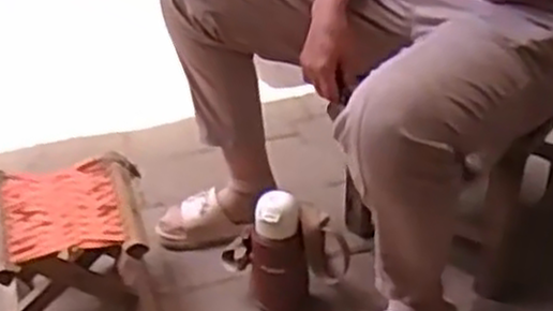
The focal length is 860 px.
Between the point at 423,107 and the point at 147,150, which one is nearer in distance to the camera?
the point at 423,107

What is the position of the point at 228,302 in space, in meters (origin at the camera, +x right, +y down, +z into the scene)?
(-0.079, 0.243, 1.401)

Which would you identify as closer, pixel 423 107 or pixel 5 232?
pixel 423 107

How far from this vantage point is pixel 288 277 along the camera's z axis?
1.310 m

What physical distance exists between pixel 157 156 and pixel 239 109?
1.618ft

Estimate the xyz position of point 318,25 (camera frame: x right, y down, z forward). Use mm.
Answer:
(61, -188, 1249)

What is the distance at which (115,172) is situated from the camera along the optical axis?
140.7 cm

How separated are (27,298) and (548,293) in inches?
33.94

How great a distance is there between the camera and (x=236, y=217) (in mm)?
1491

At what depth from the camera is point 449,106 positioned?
0.960 m

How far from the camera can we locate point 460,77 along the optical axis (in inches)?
38.36

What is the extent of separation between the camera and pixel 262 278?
4.390ft

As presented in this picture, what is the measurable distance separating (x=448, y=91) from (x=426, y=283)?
36.7 centimetres

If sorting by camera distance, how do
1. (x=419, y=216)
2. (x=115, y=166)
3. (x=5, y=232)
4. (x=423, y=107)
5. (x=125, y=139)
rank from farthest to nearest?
(x=125, y=139) > (x=115, y=166) > (x=5, y=232) > (x=419, y=216) > (x=423, y=107)

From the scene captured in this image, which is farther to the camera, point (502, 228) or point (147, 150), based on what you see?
point (147, 150)

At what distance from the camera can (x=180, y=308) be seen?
1.396 meters

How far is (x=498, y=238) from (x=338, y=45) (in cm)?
40.5

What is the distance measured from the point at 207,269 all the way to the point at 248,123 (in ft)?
0.877

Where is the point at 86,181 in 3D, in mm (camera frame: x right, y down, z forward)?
(-310, 43, 1390)

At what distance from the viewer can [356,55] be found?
128.9cm

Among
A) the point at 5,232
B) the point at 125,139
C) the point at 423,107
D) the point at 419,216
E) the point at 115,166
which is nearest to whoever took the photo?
the point at 423,107

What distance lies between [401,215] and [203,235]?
1.695 feet

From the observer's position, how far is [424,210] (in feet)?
3.562
